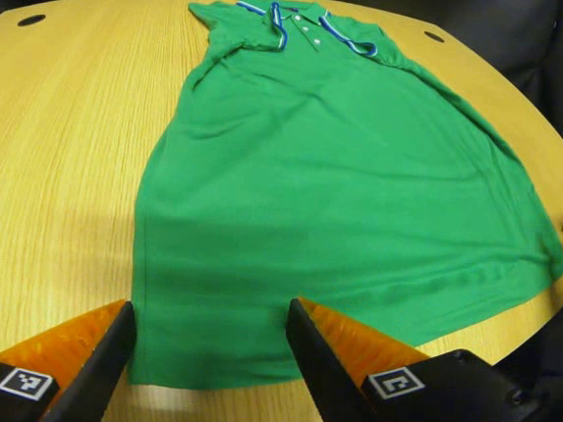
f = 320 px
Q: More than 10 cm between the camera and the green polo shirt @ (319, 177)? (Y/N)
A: Y
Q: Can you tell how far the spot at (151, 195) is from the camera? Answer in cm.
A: approx. 18.3 cm
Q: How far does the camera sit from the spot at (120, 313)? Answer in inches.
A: approx. 4.9 in
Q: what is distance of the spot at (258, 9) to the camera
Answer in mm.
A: approx. 369 mm
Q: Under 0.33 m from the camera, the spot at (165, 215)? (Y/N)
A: Y
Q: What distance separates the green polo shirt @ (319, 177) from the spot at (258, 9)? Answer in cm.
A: approx. 34.2 cm
